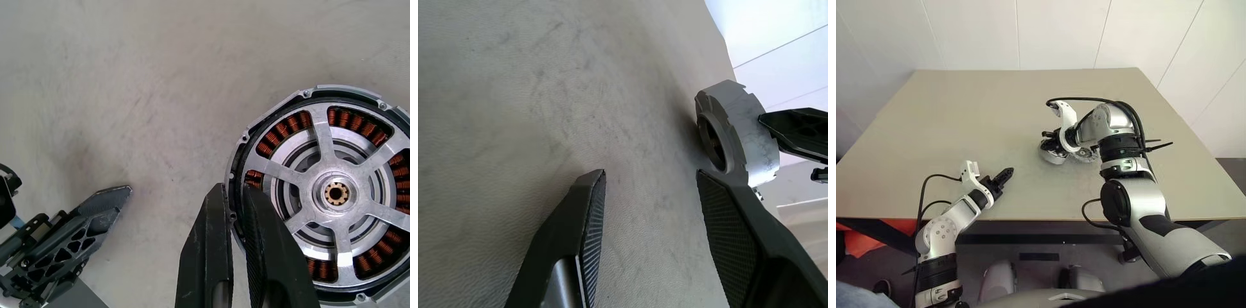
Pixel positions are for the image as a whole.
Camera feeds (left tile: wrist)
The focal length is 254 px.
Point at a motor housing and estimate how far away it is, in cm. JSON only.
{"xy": [256, 138], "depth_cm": 10.4}
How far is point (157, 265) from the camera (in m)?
0.197
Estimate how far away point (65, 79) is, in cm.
25.5
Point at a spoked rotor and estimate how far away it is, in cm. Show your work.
Location: (335, 192)
Opposite edges: (317, 86), (317, 290)
Size in pixels = 290 - 86 = 204 px
Real size ~ 7.8 cm
Distance = focal length * real size / size in pixels = 254 * 7.8 / 204 = 9.7 cm
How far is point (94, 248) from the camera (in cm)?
18.3
